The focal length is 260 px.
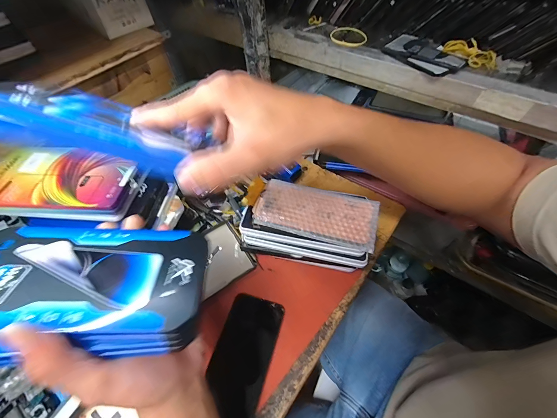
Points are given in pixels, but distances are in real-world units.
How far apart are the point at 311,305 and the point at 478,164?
26.4cm

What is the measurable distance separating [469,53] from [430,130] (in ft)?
0.488

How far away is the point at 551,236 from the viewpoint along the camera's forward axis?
0.741 ft

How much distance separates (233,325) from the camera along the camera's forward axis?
0.552 meters

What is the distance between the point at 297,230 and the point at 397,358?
1.011 feet

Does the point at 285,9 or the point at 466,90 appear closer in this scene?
the point at 466,90

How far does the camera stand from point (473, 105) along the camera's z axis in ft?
1.000

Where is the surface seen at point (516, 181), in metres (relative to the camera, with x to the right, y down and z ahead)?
(0.238, -0.028, 0.265)

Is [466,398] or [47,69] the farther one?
[47,69]

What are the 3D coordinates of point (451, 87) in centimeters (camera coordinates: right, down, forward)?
(19.9, -13.9, 30.4)

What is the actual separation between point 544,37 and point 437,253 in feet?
1.383

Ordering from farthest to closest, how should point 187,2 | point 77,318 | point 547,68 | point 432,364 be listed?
point 187,2 > point 432,364 > point 547,68 > point 77,318

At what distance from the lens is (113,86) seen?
501mm

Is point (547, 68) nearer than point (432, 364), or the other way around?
point (547, 68)

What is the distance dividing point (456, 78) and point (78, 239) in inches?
16.36

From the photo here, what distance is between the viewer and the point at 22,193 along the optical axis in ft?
0.996

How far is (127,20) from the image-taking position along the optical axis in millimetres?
459

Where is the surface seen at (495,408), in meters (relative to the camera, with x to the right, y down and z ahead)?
(0.196, 0.180, 0.239)

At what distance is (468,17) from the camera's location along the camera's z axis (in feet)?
0.999

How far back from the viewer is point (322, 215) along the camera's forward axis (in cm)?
37.9

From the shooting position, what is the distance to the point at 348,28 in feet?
1.264

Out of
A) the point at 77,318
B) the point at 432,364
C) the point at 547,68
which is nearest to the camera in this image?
the point at 77,318

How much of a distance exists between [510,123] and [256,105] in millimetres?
295
